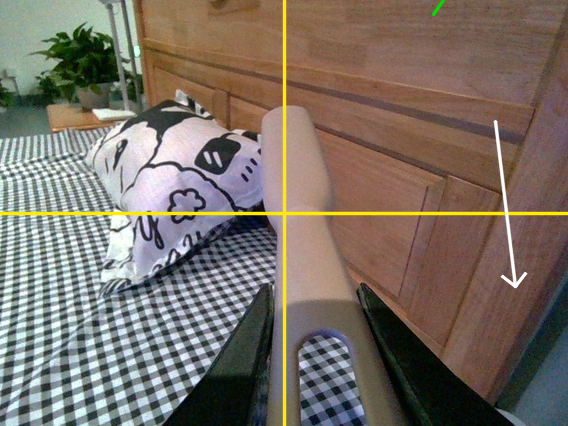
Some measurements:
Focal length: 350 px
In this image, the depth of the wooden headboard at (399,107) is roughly 17.1 in.
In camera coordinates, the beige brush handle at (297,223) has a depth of 4.7 in.
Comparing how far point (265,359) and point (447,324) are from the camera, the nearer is point (265,359).
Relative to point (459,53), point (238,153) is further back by 10.9 in.
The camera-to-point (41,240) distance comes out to 27.1 in.
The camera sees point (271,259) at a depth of 25.7 in.
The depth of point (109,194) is 31.7 in.
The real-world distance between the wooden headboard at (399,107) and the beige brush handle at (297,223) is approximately 14.5 in.
